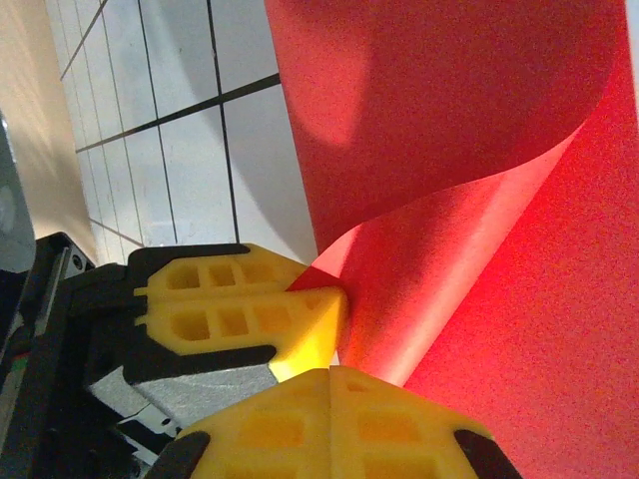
distance camera pixel 285,169
=> The depth is 0.155 m.
Give me the range from the camera to pixel 92,241.
=> Depth: 0.671 m.
Work out how far pixel 123,402 is from the camera's viewpoint.
=> 0.104 m from the camera.
Measure the straight-line distance from pixel 450,355 to pixel 342,119.
=> About 0.077 m, straight-line.
Which one's nearer, pixel 223,124 or pixel 450,355?
=> Pixel 450,355 is the nearer one.
How distant is pixel 108,332 from pixel 92,241?
=> 0.650 m
Range to pixel 342,119?
=> Roughly 0.123 m.
what is distance of pixel 108,332 to the camera
=> It's roughly 0.111 m from the lens.
